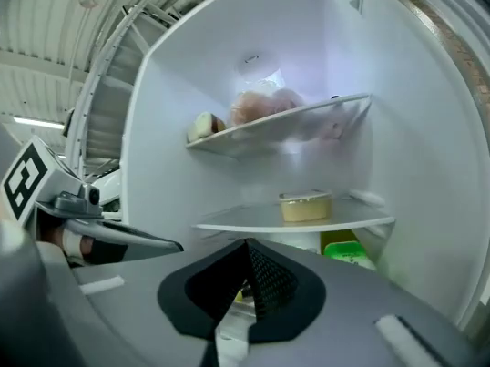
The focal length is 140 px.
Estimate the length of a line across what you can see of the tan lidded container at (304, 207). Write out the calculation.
Real span ≈ 10.4 cm
Edges: (279, 209), (331, 204)
Apparent span = √((331 - 279)² + (209 - 204)²) = 52 px
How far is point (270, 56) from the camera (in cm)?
29.5
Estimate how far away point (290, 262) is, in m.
0.07
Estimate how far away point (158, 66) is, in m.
0.26
